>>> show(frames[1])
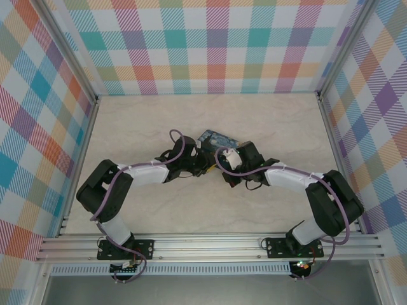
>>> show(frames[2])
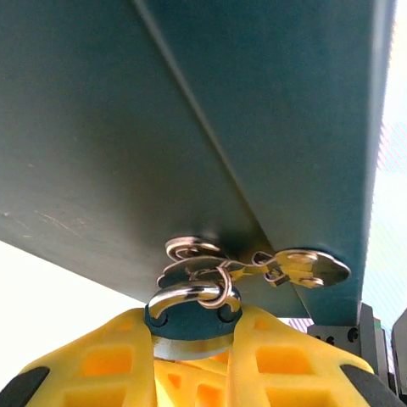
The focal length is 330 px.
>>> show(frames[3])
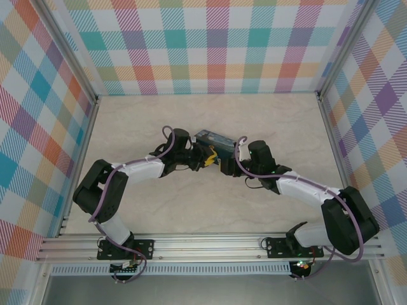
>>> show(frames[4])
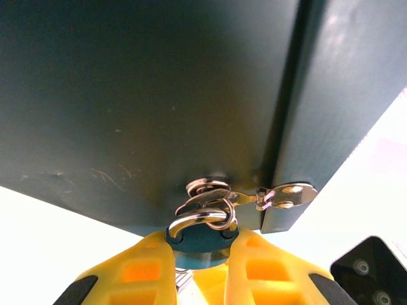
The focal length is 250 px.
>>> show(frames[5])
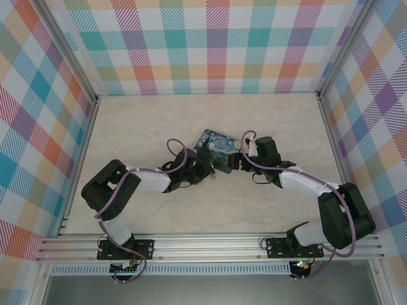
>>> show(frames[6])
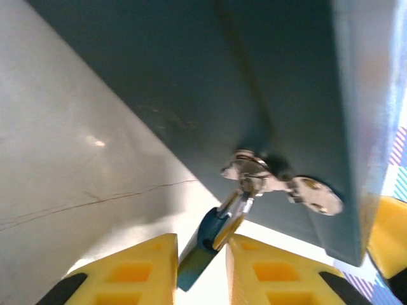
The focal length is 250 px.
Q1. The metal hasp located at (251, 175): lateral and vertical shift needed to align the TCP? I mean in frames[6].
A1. 1.5 cm right, then 3.3 cm up

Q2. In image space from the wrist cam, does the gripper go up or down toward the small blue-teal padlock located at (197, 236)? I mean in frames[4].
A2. up

